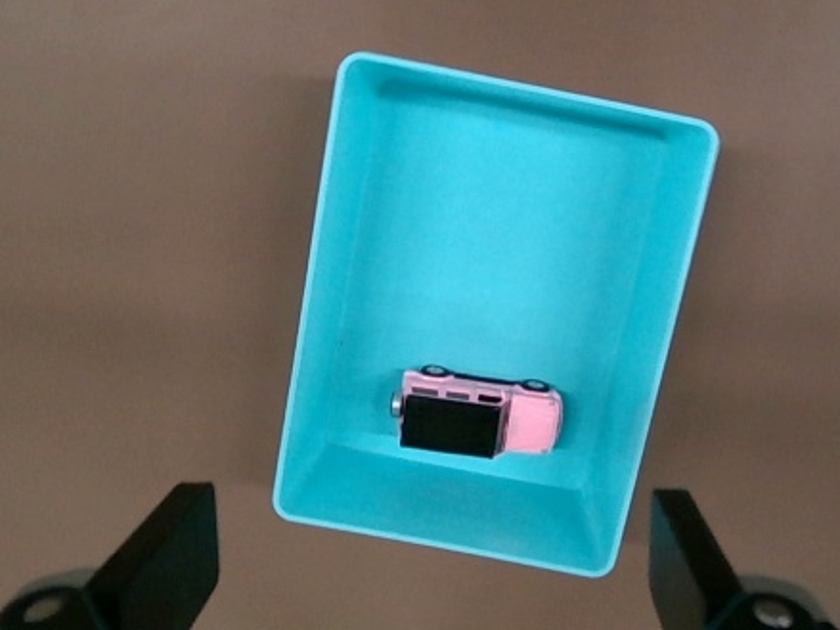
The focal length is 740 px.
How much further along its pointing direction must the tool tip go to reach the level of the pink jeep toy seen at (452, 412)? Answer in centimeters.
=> about 35.7 centimeters
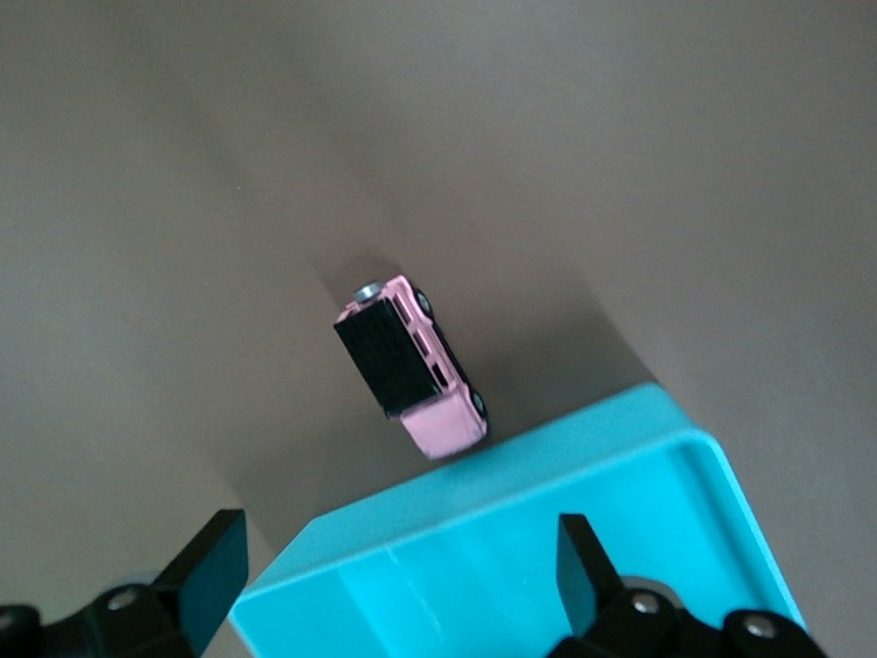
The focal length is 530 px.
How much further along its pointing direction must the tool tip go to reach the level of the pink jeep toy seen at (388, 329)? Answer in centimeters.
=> about 17.5 centimeters
